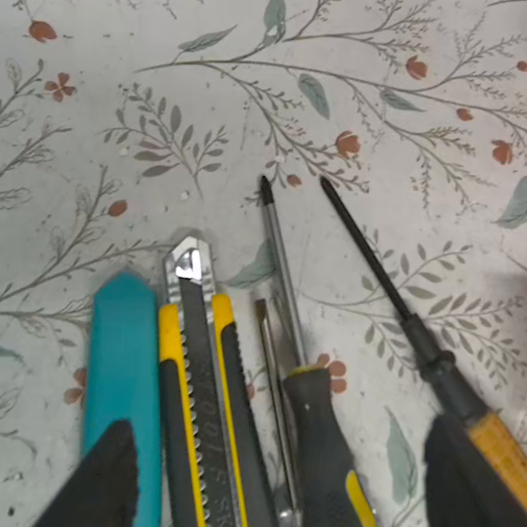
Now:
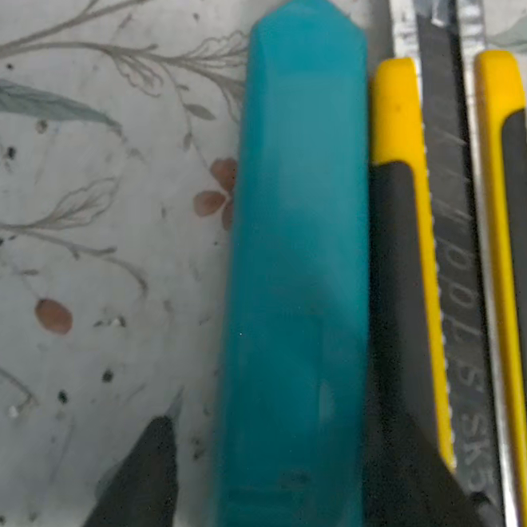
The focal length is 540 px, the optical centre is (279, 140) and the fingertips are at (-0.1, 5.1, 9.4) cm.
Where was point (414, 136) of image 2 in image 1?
[177, 345]
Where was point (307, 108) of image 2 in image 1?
[123, 334]
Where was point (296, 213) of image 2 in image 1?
[118, 395]
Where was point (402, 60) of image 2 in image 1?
[172, 304]
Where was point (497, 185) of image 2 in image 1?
[221, 366]
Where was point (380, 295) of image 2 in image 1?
[166, 436]
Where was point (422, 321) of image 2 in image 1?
[185, 450]
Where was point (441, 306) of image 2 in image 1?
[198, 438]
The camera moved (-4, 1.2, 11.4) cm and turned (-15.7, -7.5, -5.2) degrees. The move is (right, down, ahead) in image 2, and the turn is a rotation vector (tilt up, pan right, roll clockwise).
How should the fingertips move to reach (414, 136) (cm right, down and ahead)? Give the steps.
Same point in image 1: (177, 345)
Lens distortion: small
Without the rotation = (177, 345) rotated by (15.7, 7.5, 5.2) degrees = (243, 180)
Shift in x = 243 - 414 = -171 px
Pixels from centre = 243 - 279 = -36 px
Depth = (focal length × move right - pixels from centre × move ahead) / shift = (540 × (-4) - (-36) × 11.4) / (-171) = (-2160 - (-410.4)) / (-171) = -1749.6 / (-171) = 10.2 cm
Right of the camera = (x - centre x) × depth / focal length = (414 - 279) × 10.2 / 540 = 2.5 cm
Down from the camera = (y - centre y) × depth / focal length = (136 - 140) × 10.2 / 540 = -0.1 cm
Offset = (right, down, depth) - fingertips = (2.5, -0.1, 10.2) - (-0.1, 5.1, 9.4) = (2.6, -5.2, 0.8) cm
Between the fingers? no
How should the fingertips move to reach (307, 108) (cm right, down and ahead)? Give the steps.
Same point in image 1: (123, 334)
Lens distortion: small
Without the rotation = (123, 334) rotated by (15.7, 7.5, 5.2) degrees = (195, 165)
Shift in x = 195 - 307 = -112 px
Pixels from centre = 195 - 279 = -84 px
Depth = (focal length × move right - pixels from centre × move ahead) / shift = (540 × (-4) - (-84) × 11.4) / (-112) = (-2160 - (-957.6)) / (-112) = -1202.4 / (-112) = 10.7 cm
Right of the camera = (x - centre x) × depth / focal length = (307 - 279) × 10.7 / 540 = 0.6 cm
Down from the camera = (y - centre y) × depth / focal length = (108 - 140) × 10.7 / 540 = -0.6 cm
Offset = (right, down, depth) - fingertips = (0.6, -0.6, 10.7) - (-0.1, 5.1, 9.4) = (0.7, -5.7, 1.3) cm
Between the fingers? no
